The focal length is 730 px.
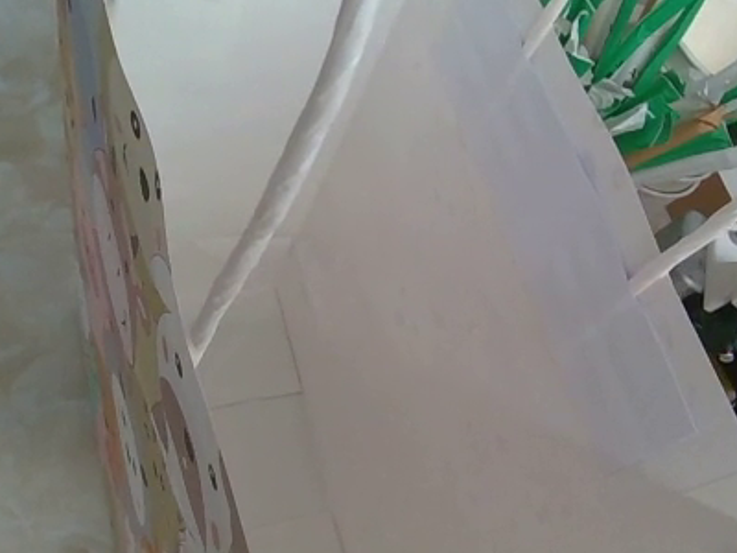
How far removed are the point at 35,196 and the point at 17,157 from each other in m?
0.03

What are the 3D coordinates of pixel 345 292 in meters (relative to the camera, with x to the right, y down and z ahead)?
(-0.011, 0.008, 0.352)

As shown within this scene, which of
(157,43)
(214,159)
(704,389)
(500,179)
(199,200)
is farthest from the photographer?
(199,200)

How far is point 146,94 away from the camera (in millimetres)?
272

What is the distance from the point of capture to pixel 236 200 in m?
0.36

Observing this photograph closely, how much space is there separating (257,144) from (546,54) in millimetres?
156

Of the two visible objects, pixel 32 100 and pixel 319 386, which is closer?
pixel 319 386

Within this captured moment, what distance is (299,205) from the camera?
380 millimetres

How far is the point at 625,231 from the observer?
0.18 metres

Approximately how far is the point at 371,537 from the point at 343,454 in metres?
0.04

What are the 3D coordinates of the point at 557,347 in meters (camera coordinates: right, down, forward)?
(0.054, 0.020, 0.204)

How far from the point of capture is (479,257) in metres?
0.24

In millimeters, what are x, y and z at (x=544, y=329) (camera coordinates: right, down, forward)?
(52, 15, 209)

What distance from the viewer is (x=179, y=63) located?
10.43 inches

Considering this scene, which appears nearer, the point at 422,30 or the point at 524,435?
the point at 524,435

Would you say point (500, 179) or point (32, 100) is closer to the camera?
point (500, 179)

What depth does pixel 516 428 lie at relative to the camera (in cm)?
22.8

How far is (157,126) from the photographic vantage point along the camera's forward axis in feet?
0.95

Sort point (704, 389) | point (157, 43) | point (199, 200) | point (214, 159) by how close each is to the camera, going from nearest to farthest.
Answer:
point (704, 389)
point (157, 43)
point (214, 159)
point (199, 200)

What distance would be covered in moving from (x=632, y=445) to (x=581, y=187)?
0.225 feet

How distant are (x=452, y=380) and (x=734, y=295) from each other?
0.11 metres

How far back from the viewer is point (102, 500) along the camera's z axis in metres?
0.35

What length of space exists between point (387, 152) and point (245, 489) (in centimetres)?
19.5
